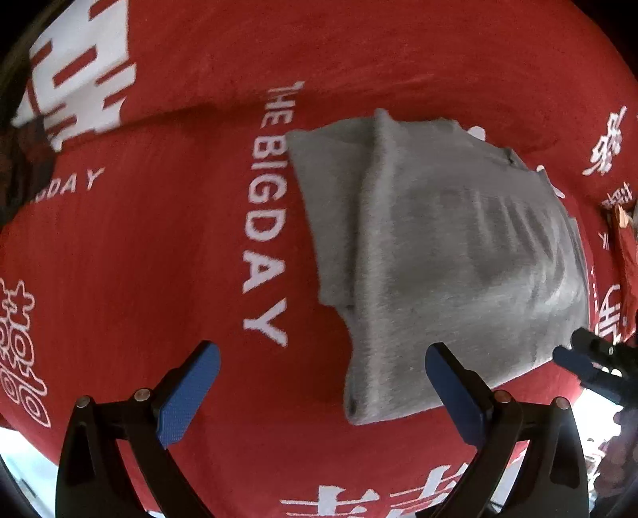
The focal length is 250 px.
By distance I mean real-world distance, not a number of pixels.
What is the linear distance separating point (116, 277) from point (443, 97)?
0.369 metres

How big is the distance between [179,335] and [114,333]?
63 mm

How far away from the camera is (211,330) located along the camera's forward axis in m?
0.178

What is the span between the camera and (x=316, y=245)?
0.561 ft

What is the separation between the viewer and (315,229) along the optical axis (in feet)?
0.571

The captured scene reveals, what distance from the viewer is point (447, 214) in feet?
0.654

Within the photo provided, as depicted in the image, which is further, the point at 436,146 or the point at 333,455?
the point at 436,146

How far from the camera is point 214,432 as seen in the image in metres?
0.163

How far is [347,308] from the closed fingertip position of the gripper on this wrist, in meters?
0.039

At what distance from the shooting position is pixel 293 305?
0.184 metres

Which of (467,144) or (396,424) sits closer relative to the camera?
(396,424)

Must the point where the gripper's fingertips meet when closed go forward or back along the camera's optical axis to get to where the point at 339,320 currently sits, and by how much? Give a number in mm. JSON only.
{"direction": "forward", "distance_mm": 54}

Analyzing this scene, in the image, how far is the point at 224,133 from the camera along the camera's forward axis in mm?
213

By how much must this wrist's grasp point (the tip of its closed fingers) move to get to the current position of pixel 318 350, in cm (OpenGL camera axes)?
(-0.1, -2.4, -4.8)

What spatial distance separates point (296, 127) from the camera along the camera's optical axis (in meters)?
0.220

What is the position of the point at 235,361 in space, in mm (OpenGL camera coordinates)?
(-66, -69, -174)

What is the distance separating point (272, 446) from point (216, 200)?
21.6 cm

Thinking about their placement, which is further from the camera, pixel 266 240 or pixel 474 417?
pixel 266 240

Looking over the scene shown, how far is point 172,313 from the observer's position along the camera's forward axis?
174 mm

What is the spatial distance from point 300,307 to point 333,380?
6.2 cm

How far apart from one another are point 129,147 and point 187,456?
30.7cm

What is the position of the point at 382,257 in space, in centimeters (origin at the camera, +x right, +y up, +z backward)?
(4.5, 1.0, -17.4)

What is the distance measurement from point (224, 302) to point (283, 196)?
10.0cm

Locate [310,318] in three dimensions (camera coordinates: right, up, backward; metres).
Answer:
(-0.007, -0.035, -0.183)

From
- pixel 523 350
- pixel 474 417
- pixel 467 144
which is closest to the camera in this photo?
pixel 474 417

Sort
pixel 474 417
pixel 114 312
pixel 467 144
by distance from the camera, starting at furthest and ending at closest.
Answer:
pixel 467 144, pixel 114 312, pixel 474 417

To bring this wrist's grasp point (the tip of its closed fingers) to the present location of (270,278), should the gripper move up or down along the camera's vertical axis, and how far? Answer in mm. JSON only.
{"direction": "up", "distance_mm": 29}
